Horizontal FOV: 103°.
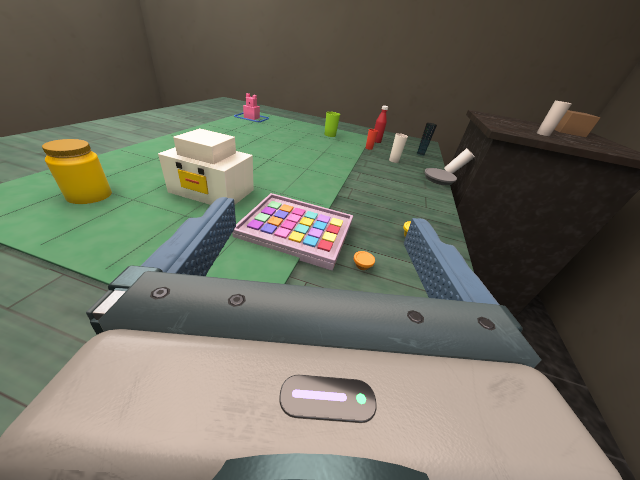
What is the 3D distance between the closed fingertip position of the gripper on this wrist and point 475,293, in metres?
0.092

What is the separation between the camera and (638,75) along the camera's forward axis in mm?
1487

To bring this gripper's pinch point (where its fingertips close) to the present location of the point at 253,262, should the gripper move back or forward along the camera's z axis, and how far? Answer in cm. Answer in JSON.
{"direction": "forward", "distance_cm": 42.4}

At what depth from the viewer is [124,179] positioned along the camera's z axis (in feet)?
2.646

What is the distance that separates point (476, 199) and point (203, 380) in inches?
56.76

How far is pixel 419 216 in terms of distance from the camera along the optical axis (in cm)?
88.7

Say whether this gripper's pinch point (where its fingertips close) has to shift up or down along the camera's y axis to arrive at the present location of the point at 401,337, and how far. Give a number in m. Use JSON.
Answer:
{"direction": "down", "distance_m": 0.037}

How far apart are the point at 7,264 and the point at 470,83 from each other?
2418 millimetres

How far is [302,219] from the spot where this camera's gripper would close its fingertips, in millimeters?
558

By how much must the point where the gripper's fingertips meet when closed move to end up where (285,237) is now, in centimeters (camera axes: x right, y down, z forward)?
(-8.9, 0.5, 48.2)

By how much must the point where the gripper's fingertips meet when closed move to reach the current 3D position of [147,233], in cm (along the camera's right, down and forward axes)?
(-42.2, -0.4, 45.5)

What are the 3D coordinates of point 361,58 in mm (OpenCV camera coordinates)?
(311, -1360, 1904)

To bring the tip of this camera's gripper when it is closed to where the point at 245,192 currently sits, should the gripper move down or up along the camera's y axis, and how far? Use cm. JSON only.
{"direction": "up", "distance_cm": 14.0}

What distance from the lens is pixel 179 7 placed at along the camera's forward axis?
2076mm

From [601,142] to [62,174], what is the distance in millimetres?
2041

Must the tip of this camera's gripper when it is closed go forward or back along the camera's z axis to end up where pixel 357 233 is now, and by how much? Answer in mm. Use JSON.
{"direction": "forward", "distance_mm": 591}

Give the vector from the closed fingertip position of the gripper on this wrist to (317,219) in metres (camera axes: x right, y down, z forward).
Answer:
(-0.009, -0.047, 0.565)

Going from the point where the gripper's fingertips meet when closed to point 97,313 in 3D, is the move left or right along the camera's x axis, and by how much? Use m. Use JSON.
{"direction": "left", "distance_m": 0.066}

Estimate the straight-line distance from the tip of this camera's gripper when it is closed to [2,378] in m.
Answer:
0.527

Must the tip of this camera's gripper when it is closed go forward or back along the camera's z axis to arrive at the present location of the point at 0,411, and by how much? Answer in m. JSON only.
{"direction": "forward", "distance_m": 0.164}
